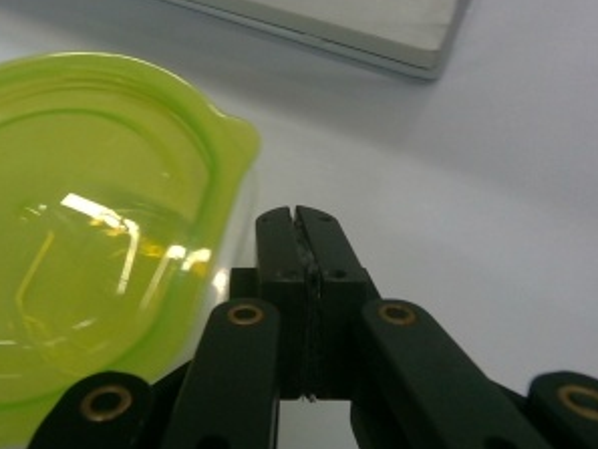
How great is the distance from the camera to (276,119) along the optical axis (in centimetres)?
18.9

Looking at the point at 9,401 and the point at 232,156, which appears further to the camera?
the point at 232,156

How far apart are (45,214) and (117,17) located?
0.397 ft

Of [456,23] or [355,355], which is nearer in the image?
[355,355]

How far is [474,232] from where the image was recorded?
0.541ft

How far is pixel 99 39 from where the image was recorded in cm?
21.4

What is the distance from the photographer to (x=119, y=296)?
0.484 ft

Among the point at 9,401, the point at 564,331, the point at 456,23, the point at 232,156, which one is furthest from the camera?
the point at 456,23

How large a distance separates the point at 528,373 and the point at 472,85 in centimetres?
11.8

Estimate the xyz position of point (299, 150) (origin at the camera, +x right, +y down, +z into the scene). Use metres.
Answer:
(0.000, -0.031, 0.182)

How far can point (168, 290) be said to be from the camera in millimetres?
148

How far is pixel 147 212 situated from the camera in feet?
0.539

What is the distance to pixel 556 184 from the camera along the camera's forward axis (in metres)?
0.173

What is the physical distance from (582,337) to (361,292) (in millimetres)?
107

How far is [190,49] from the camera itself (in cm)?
20.9

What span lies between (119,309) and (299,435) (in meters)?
0.072

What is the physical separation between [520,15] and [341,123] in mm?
105

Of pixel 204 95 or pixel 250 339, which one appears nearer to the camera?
pixel 250 339

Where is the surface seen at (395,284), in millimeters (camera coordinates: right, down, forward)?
(33, 21, 156)

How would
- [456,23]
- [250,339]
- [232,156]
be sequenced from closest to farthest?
[250,339]
[232,156]
[456,23]

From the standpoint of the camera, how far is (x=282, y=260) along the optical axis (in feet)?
0.284

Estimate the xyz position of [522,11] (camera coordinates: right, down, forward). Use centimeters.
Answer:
(10.4, -10.0, 21.4)

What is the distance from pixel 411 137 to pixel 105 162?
0.412 ft
